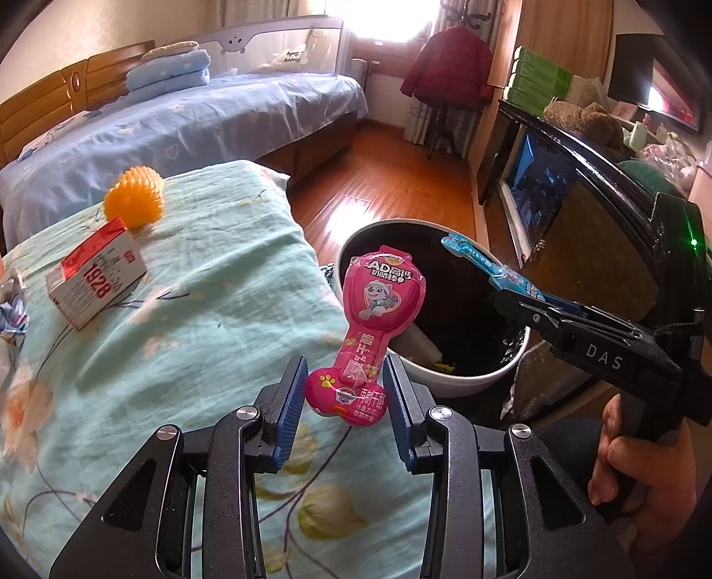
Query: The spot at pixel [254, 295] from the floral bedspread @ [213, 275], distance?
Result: ~0.035 m
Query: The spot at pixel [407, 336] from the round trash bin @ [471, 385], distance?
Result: ~0.169 m
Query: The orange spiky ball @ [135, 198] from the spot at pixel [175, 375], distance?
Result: ~0.180 m
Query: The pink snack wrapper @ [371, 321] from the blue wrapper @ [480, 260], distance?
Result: ~0.111 m
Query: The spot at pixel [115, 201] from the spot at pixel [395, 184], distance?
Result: ~1.404 m
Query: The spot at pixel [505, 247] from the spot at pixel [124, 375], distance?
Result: ~0.889 m
